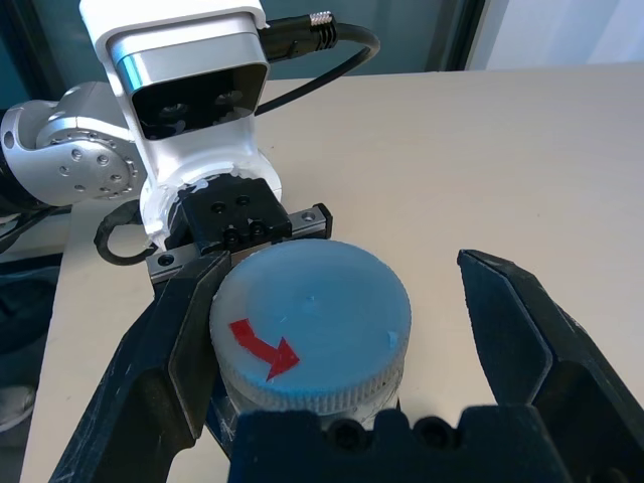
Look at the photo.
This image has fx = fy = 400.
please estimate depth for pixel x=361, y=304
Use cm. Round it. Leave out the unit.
10
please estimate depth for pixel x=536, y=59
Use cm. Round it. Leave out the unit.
126
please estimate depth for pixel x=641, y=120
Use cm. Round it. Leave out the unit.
64
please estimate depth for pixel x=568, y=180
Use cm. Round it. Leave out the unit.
49
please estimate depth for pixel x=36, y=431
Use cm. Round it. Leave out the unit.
24
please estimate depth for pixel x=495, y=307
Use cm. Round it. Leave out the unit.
10
